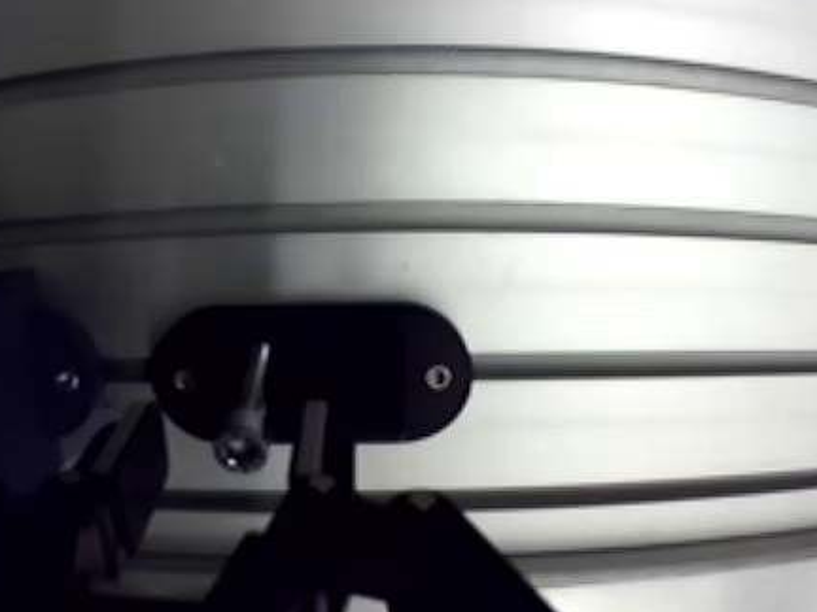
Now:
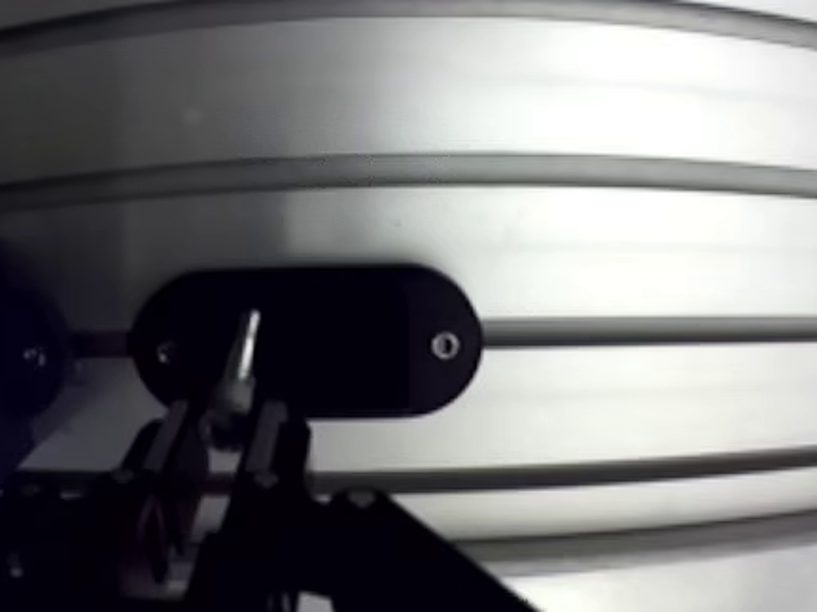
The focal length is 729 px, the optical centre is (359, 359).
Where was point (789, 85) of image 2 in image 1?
[770, 136]
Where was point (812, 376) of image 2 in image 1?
[788, 407]
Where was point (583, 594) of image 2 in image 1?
[569, 607]
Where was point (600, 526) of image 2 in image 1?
[586, 544]
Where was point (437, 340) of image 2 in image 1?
[431, 373]
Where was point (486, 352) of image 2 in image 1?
[477, 383]
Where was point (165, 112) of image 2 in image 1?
[189, 158]
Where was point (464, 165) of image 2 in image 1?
[464, 211]
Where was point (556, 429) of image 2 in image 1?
[546, 455]
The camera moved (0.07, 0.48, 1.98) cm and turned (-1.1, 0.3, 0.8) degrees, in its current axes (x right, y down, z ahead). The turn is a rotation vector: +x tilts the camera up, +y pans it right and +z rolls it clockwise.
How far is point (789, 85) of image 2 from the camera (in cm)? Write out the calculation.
Same point in image 1: (770, 136)
Lens distortion: too large to triangulate
Depth by eye ≈ 19.0 cm
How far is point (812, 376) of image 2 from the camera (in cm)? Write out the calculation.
Same point in image 1: (788, 407)
Lens distortion: too large to triangulate
Depth by eye ≈ 22.1 cm
